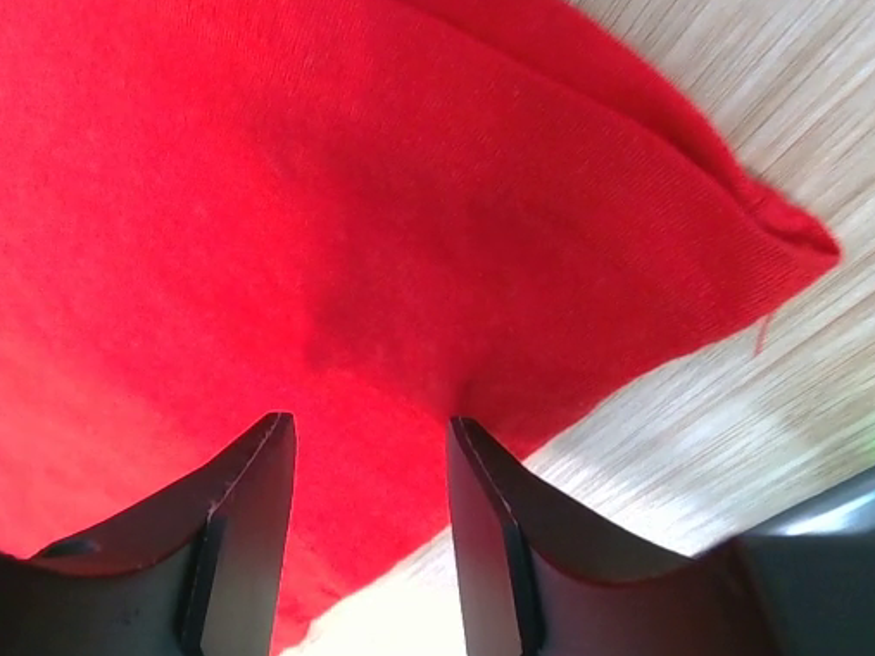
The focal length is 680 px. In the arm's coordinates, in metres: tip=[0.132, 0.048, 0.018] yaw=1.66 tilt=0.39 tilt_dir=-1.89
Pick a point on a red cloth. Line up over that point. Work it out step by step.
Red cloth: pixel (166, 187)
Spot straight below the gripper: (379, 399)
Gap right in the image: about -0.046 m
Gap up in the image: about 0.045 m
Image right, in the arm's axes = (cos(yaw), sin(yaw)) = (cos(1.66), sin(1.66)) = (-0.089, 0.996)
Image up, in the arm's axes = (-sin(yaw), cos(yaw)) = (-0.996, -0.089)
Move = gap right * image right + gap up * image up = -0.046 * (-0.089, 0.996) + 0.045 * (-0.996, -0.089) = (-0.041, -0.050) m
Goal = tip + move = (0.132, 0.048) + (-0.041, -0.050) = (0.091, -0.002) m
Distance to move = sqrt((-0.041)^2 + (-0.050)^2) = 0.065 m
Lined up before the move (within 0.02 m)? 0.065 >= 0.02, so no
